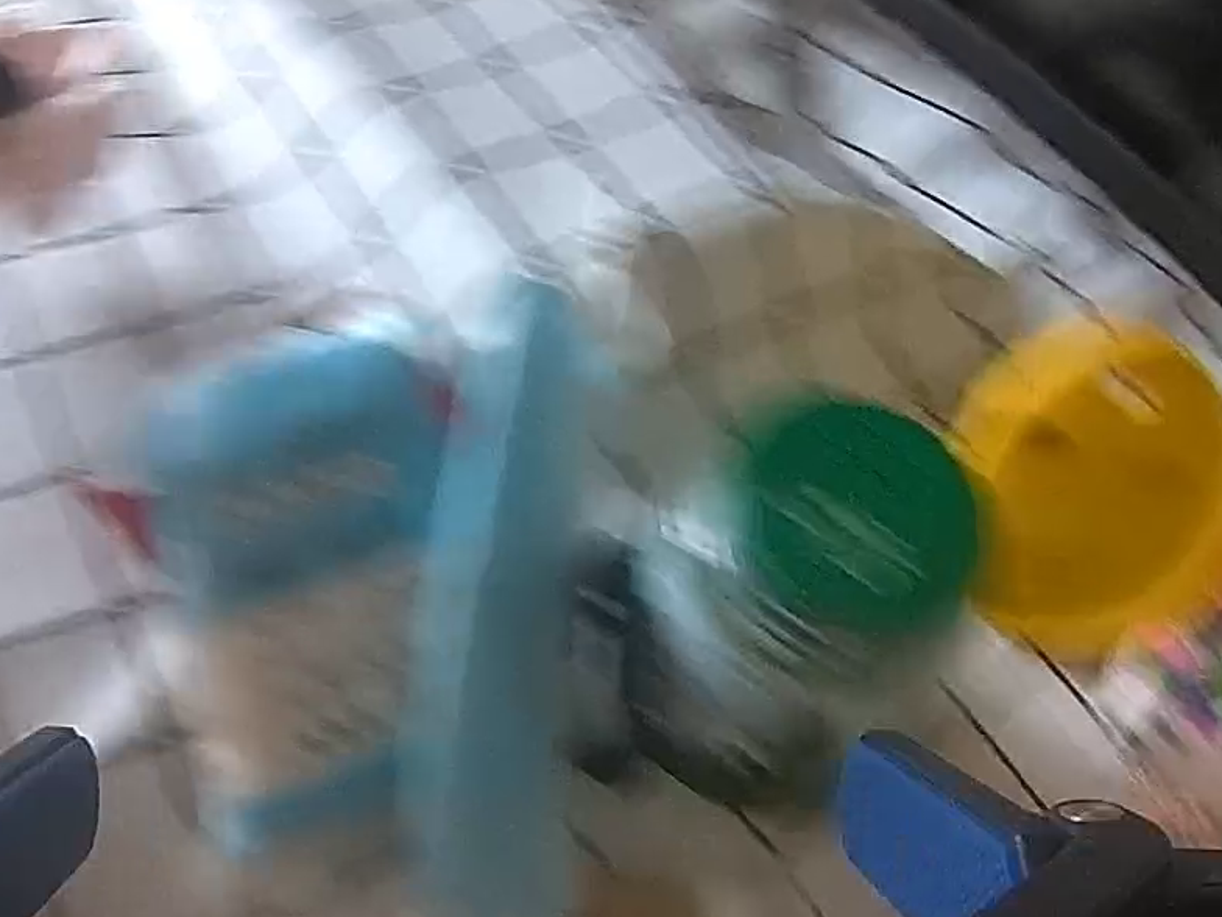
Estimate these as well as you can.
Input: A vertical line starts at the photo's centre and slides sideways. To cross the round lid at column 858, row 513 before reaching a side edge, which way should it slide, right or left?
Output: right
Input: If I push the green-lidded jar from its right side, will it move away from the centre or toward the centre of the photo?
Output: toward the centre
